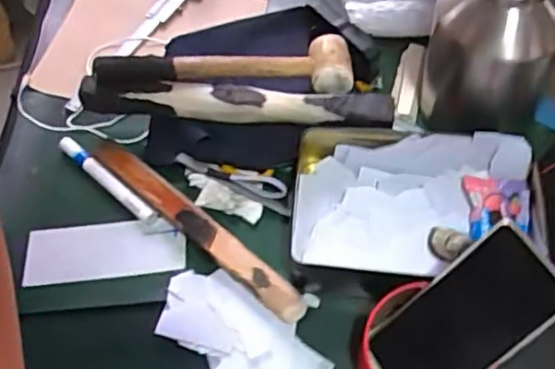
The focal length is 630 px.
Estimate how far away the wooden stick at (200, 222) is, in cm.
60.6
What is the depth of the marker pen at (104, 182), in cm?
64.6
